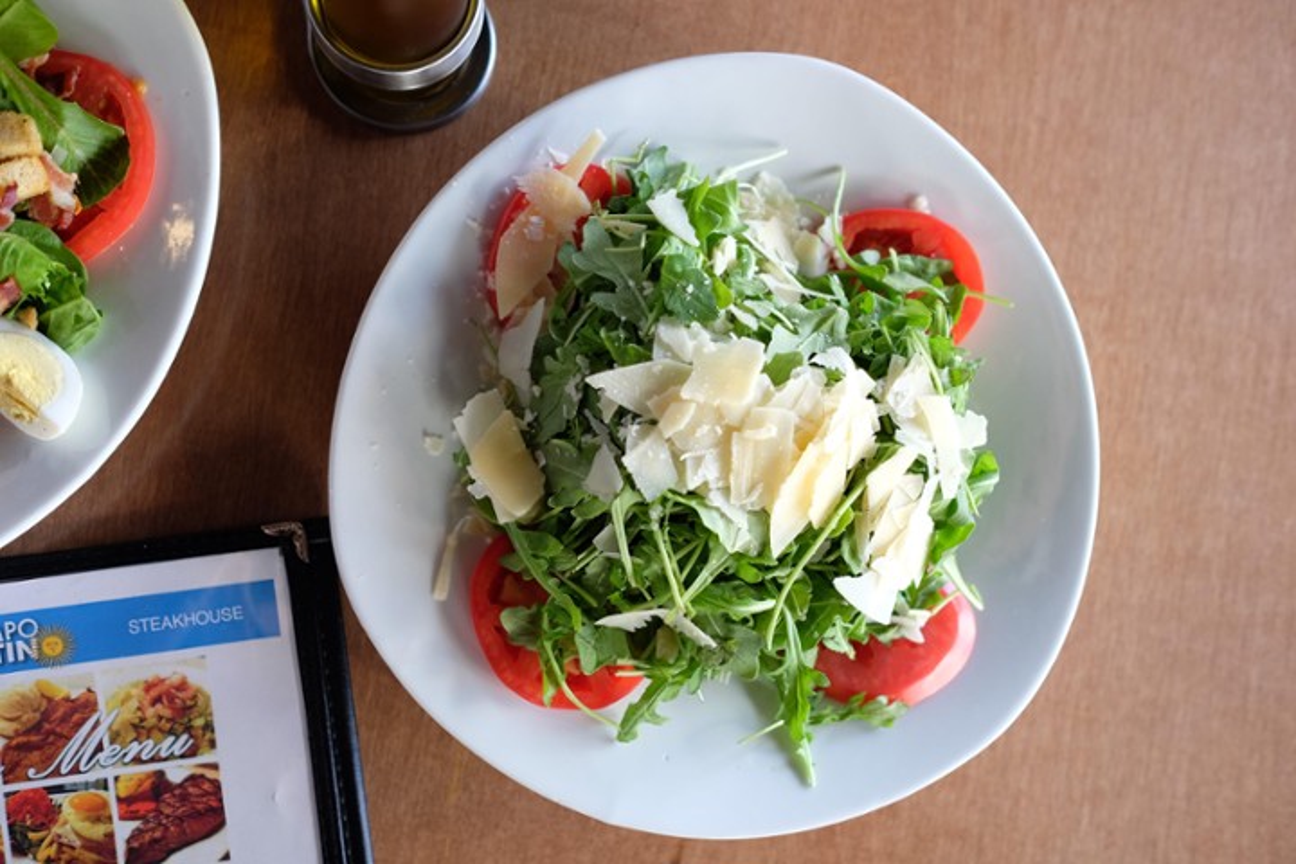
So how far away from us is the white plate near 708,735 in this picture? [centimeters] Roughly 72.2 cm
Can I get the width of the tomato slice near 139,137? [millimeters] Roughly 68 mm
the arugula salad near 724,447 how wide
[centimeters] Roughly 18.6 cm
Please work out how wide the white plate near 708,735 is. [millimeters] Roughly 291 mm
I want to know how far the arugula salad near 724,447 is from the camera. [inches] Roughly 25.7 in
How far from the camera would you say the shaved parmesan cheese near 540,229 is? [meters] Roughly 0.691 m
